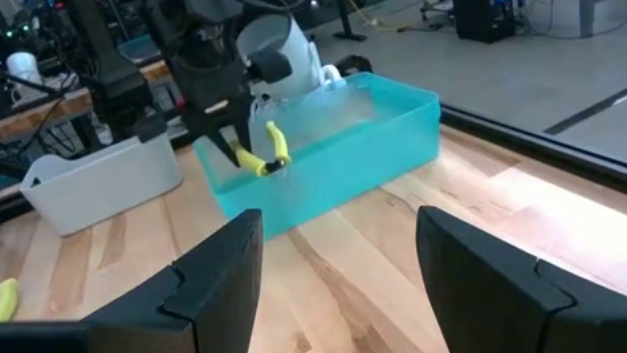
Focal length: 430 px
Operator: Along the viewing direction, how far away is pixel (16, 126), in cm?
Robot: That's 143.6 centimeters.
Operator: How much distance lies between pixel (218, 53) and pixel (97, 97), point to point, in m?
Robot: My estimate is 0.340 meters.
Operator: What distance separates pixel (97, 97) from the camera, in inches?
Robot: It's about 25.9 inches away.
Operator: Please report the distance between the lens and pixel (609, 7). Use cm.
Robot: The camera is 312.0 centimeters from pixel (609, 7).
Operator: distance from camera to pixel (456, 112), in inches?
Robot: Looks like 20.9 inches.
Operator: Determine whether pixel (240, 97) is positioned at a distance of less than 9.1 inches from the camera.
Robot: no
